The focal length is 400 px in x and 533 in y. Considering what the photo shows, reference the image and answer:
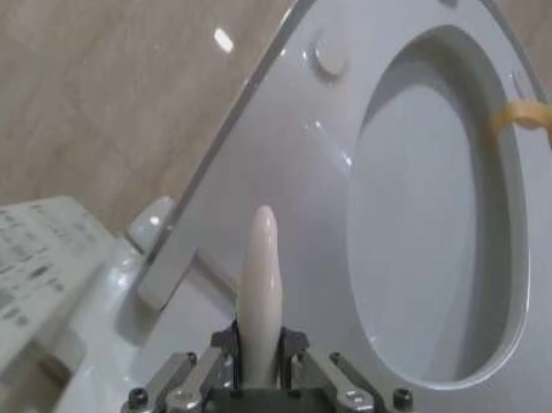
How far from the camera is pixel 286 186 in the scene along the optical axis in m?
0.31

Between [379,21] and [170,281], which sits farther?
[379,21]

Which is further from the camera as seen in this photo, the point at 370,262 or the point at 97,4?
the point at 97,4

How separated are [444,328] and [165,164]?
0.44 meters

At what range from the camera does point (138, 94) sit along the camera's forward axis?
626 millimetres

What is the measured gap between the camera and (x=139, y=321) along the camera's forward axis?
0.29m

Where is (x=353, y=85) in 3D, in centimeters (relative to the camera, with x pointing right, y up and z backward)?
(6.4, 7.8, -34.5)

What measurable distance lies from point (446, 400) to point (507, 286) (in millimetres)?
134

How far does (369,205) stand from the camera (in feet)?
1.37

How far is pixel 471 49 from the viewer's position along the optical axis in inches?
18.46

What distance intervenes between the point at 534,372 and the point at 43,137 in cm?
64.8

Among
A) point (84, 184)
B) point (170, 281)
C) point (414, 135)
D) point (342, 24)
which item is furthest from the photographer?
point (84, 184)

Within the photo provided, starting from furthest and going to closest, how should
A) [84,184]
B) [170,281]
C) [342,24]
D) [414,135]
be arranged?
[84,184]
[414,135]
[342,24]
[170,281]

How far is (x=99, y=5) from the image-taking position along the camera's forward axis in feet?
2.02

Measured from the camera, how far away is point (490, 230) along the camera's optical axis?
459mm

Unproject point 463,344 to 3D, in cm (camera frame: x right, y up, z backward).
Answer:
(19.6, -10.9, -43.1)

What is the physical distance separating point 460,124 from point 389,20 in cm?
15.4

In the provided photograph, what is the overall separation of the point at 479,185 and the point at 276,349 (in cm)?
38.4

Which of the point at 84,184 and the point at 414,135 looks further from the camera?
the point at 84,184

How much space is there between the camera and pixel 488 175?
47.8 centimetres

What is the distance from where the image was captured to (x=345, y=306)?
1.047ft

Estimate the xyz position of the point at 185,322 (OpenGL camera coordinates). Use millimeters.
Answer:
(-70, -65, -291)

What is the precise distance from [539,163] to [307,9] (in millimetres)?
306
